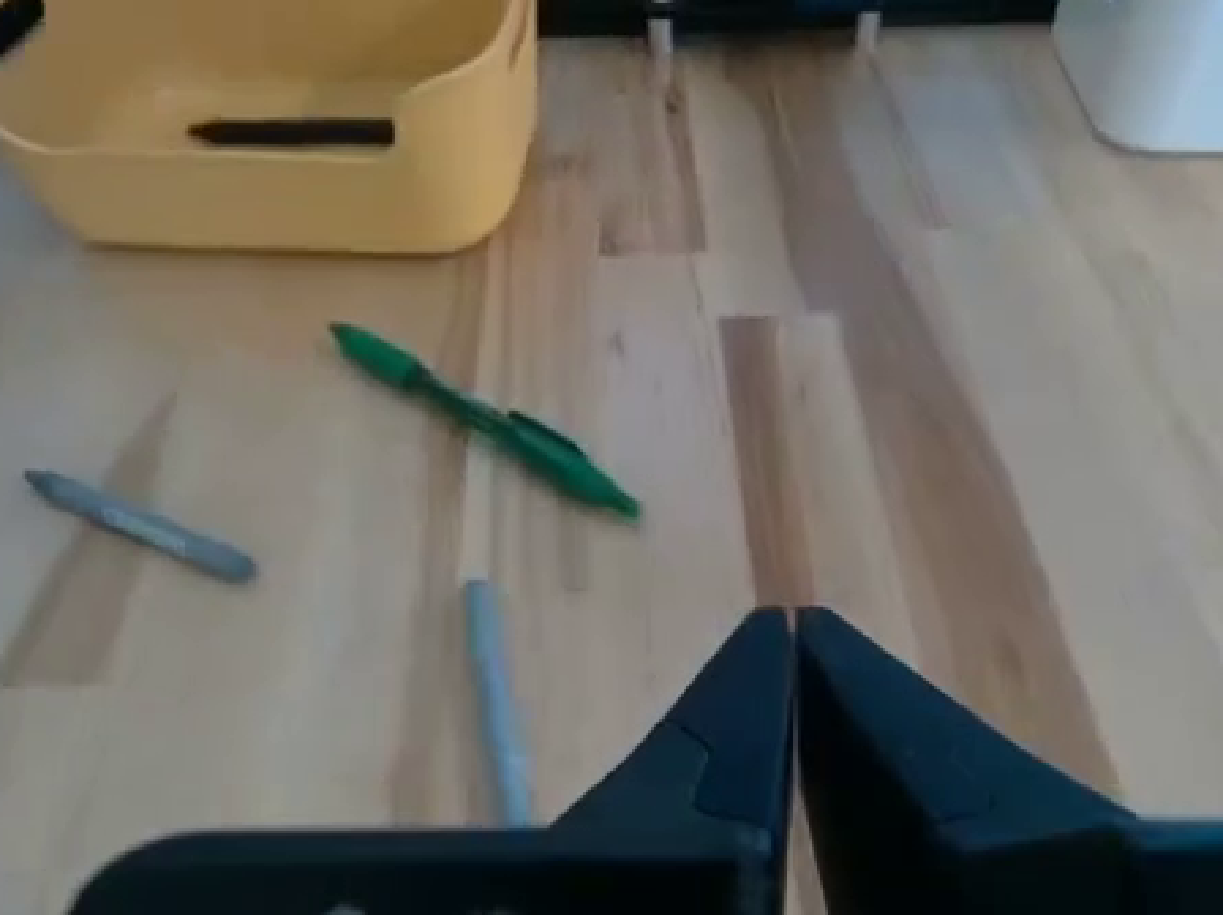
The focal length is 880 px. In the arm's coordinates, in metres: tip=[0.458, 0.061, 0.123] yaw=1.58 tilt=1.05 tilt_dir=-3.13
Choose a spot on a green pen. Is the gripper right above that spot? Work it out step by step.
Green pen: at (483, 418)
Going straight down, the gripper lands at: (761, 913)
Gap right in the image ≈ -0.089 m
Gap up in the image ≈ 0.148 m
Image right, in the arm's axes = (cos(yaw), sin(yaw)) = (cos(1.58), sin(1.58)) = (-0.009, 1.000)
Image up, in the arm's axes = (-sin(yaw), cos(yaw)) = (-1.000, -0.009)
Move = gap right × image right + gap up × image up = -0.089 × (-0.009, 1.000) + 0.148 × (-1.000, -0.009) = (-0.147, -0.090) m
Goal = tip + move = (0.458, 0.061) + (-0.147, -0.090) = (0.311, -0.029) m
Length of the move = √((-0.147)² + (-0.090)²) = 0.172 m
Lined up (within 0.02 m)? 0.172 ≥ 0.02, so no
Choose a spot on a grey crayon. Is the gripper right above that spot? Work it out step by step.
Grey crayon: at (140, 524)
Going straight down, the gripper lands at: (761, 913)
Gap right in the image ≈ -0.186 m
Gap up in the image ≈ 0.104 m
Image right, in the arm's axes = (cos(yaw), sin(yaw)) = (cos(1.58), sin(1.58)) = (-0.009, 1.000)
Image up, in the arm's axes = (-sin(yaw), cos(yaw)) = (-1.000, -0.009)
Move = gap right × image right + gap up × image up = -0.186 × (-0.009, 1.000) + 0.104 × (-1.000, -0.009) = (-0.102, -0.187) m
Goal = tip + move = (0.458, 0.061) + (-0.102, -0.187) = (0.356, -0.126) m
Length of the move = √((-0.102)² + (-0.187)²) = 0.213 m
Lined up (within 0.02 m)? 0.213 ≥ 0.02, so no
